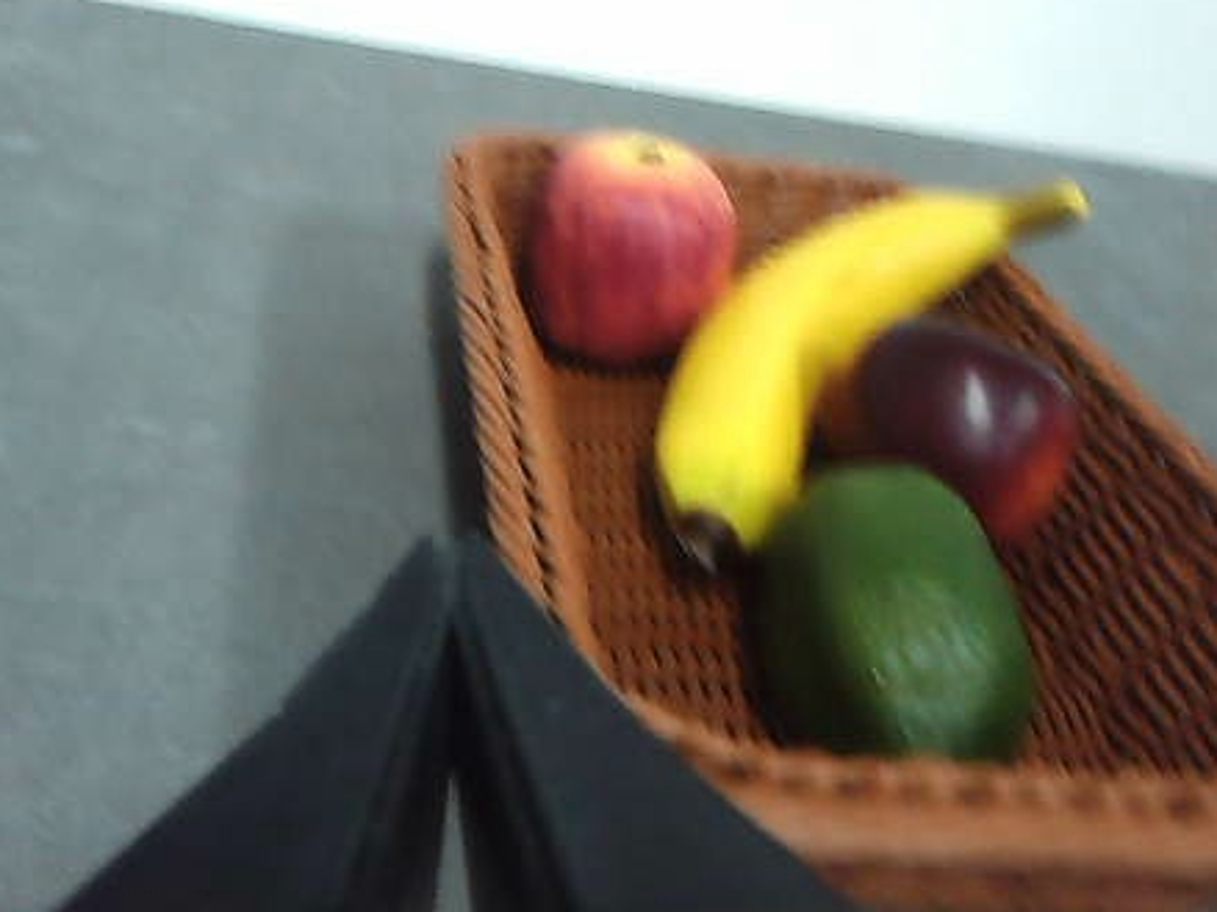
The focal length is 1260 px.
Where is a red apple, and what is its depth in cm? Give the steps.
Position in the image: (633, 242)
Endpoints: (600, 365), (657, 136)
Span in the image = sqrt((657 - 600)^2 + (365 - 136)^2) = 236 px
Actual span: about 7.9 cm
Depth = focal length * actual span / span in the image = 1260 * 7.9 / 236 = 42.2 cm
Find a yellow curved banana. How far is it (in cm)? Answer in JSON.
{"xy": [821, 342], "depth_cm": 39.0}
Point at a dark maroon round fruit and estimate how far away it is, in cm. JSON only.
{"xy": [968, 419], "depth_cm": 33.5}
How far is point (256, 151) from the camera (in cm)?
57.2
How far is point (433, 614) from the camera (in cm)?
10.4
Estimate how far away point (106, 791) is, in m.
0.260
